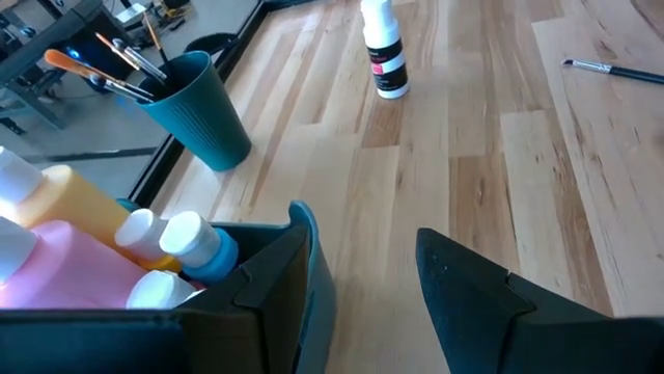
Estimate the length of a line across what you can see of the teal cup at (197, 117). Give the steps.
Physical span ~ 6.7 cm
Edges: (178, 139), (224, 88)
Span in the image = sqrt((224 - 178)**2 + (139 - 88)**2) = 69 px
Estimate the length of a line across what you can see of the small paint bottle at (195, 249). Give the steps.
Physical span ~ 2.7 cm
Edges: (182, 263), (216, 229)
Span in the image = sqrt((216 - 182)**2 + (263 - 229)**2) = 48 px
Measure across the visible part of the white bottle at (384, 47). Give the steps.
Physical span ~ 3.2 cm
Edges: (368, 51), (401, 44)
Span in the image = sqrt((401 - 368)**2 + (51 - 44)**2) = 34 px
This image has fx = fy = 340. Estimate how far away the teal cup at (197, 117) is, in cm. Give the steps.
Depth = focal length * physical span / span in the image = 340 * 6.7 / 69 = 33.0 cm
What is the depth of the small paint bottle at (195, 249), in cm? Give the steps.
Depth = focal length * physical span / span in the image = 340 * 2.7 / 48 = 19.1 cm
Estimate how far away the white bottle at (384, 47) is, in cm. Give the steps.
Depth = focal length * physical span / span in the image = 340 * 3.2 / 34 = 32.0 cm
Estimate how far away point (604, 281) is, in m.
0.198
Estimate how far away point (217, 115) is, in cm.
32.6
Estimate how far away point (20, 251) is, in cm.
14.3
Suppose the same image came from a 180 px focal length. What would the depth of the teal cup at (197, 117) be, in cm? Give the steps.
Depth = focal length * physical span / span in the image = 180 * 6.7 / 69 = 17.5 cm
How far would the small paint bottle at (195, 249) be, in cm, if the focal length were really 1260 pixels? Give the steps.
Depth = focal length * physical span / span in the image = 1260 * 2.7 / 48 = 70.9 cm
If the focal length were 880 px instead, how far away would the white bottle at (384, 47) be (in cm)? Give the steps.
Depth = focal length * physical span / span in the image = 880 * 3.2 / 34 = 82.8 cm
